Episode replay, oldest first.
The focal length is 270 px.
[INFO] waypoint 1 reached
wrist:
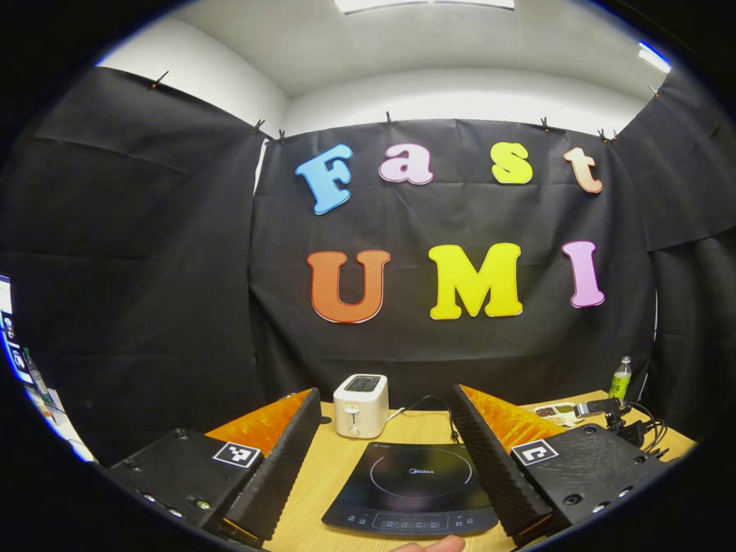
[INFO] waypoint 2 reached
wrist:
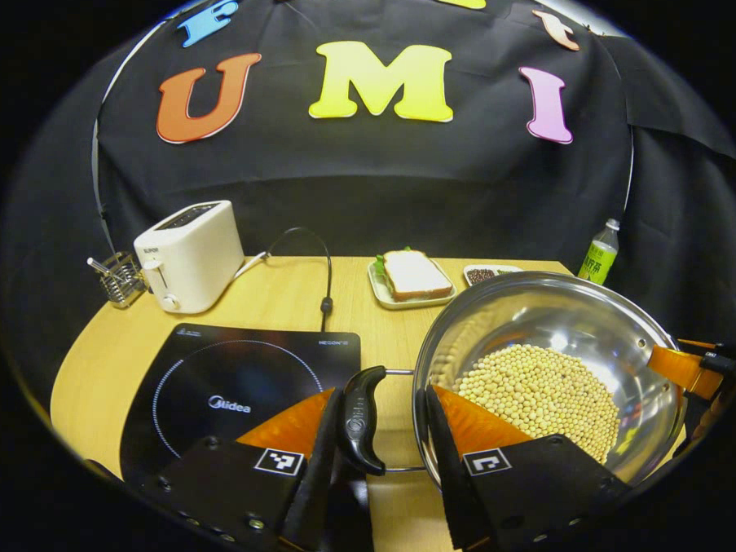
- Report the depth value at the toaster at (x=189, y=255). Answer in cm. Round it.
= 33
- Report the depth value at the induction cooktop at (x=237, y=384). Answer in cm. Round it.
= 22
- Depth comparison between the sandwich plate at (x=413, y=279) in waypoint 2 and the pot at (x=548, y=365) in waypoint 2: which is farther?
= sandwich plate
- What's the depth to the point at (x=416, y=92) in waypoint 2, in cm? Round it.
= 45
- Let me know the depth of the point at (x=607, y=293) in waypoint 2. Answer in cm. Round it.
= 18
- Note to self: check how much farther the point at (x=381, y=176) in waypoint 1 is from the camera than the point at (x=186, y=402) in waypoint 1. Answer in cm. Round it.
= 38
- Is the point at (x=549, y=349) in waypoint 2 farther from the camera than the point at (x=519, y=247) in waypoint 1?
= No.
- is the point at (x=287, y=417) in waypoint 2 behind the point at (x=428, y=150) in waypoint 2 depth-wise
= No.
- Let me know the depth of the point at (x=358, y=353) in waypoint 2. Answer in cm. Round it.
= 27
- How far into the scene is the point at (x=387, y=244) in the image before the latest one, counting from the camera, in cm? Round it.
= 96
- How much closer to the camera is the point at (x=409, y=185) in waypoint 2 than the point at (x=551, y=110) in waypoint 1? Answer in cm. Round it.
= 45
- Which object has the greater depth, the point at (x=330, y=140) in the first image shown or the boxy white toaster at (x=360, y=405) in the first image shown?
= point at (x=330, y=140) in the first image shown
